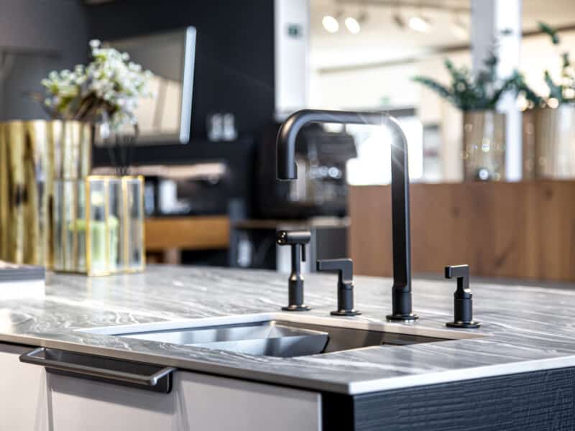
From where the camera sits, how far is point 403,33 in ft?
34.9

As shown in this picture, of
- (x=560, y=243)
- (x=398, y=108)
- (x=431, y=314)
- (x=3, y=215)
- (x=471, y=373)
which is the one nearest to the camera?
(x=471, y=373)

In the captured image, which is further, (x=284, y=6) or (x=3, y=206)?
(x=284, y=6)

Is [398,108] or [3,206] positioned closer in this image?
[3,206]

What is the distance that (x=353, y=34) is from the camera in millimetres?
10719

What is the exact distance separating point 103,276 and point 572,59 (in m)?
8.42

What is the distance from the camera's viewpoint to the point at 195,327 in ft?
4.86

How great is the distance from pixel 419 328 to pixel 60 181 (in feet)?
4.44

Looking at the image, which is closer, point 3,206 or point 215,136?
point 3,206

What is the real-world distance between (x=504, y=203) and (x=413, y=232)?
1.24ft

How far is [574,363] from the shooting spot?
109 centimetres

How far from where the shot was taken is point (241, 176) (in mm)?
7469

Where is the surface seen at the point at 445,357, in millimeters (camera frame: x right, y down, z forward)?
(186, 167, 1087)

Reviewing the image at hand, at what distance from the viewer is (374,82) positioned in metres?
12.2

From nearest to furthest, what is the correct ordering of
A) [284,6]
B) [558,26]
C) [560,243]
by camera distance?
[560,243] → [284,6] → [558,26]

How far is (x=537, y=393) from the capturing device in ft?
3.51

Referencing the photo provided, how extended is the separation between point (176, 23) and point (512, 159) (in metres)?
4.19

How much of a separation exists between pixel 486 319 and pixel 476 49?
339 centimetres

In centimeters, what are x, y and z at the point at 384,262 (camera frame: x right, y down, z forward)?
(38, 18, 361)

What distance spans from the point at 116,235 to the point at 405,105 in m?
9.73

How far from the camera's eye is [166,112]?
782 cm

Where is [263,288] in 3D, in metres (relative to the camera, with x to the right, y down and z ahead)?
(-0.05, 0.16, 1.97)

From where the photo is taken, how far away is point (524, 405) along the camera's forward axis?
1.07 meters
